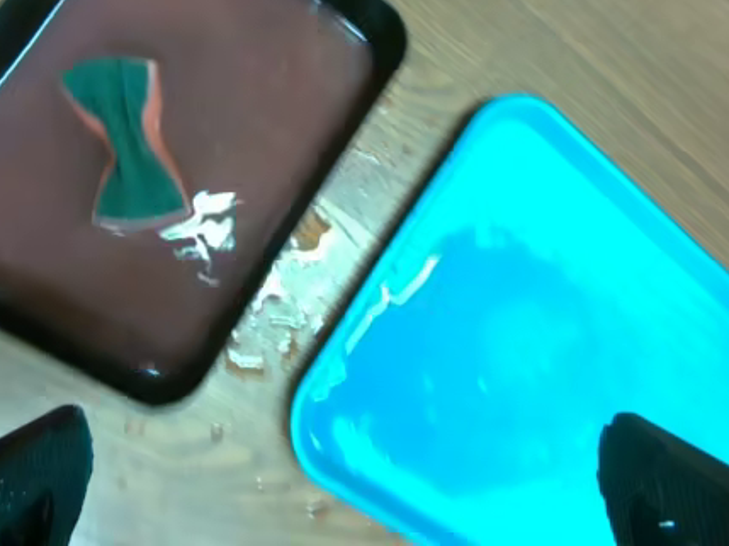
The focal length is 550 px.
where's the dark red tray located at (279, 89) from the tool tip, lateral vertical and depth
42 mm left, then 5 mm up, then 283 mm forward.
What is the depth value of the sponge?
297 mm.
Relative to the hand, does the sponge fall on the left or right?
Left.
